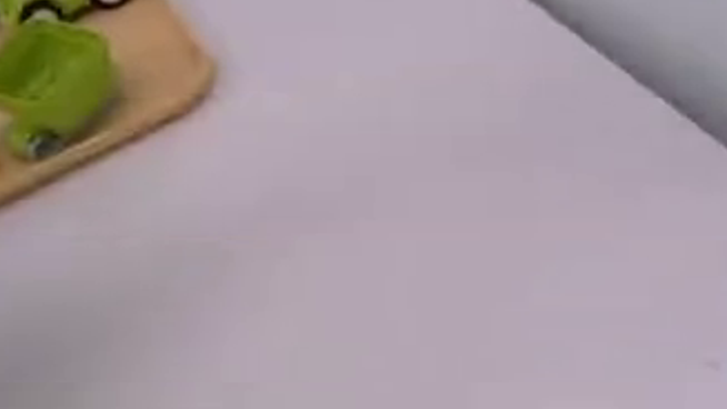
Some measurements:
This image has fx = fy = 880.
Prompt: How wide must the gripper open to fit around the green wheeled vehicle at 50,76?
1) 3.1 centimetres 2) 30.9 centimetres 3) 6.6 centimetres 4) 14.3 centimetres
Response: 3

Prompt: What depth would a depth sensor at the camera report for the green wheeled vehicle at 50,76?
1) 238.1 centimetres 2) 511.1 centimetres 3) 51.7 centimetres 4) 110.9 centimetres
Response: 3

